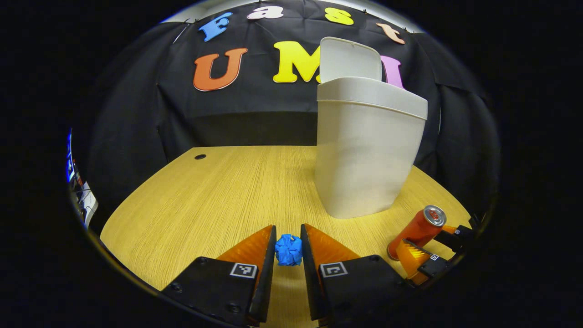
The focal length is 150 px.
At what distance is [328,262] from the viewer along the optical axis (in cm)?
7.7

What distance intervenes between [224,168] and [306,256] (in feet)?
1.425

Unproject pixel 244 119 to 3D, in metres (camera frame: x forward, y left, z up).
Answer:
(0.608, 0.207, 0.255)

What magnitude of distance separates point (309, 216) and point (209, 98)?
697 mm

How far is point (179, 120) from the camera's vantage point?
553mm

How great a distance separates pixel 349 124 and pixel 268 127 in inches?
20.21

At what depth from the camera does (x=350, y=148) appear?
0.194 metres

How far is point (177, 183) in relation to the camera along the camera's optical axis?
34.2cm

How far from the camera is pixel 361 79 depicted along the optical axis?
0.136 meters

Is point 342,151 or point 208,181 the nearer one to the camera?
point 342,151

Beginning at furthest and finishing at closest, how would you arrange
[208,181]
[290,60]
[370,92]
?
[290,60] → [208,181] → [370,92]

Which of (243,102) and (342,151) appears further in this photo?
(243,102)

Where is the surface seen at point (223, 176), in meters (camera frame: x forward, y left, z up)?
(0.407, 0.200, -0.027)

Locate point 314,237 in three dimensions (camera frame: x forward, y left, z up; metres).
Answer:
(0.117, -0.022, -0.071)

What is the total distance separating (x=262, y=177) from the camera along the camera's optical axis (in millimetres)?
415

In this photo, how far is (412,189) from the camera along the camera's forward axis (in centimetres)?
36.4

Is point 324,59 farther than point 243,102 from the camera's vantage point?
No

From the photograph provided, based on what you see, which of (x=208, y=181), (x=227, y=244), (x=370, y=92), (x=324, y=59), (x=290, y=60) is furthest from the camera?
(x=290, y=60)

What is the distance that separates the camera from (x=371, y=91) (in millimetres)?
142

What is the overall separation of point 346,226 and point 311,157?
367 millimetres

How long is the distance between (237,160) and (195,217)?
312mm

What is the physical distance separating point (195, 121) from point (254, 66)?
415 millimetres

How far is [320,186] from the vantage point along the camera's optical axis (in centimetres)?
32.8
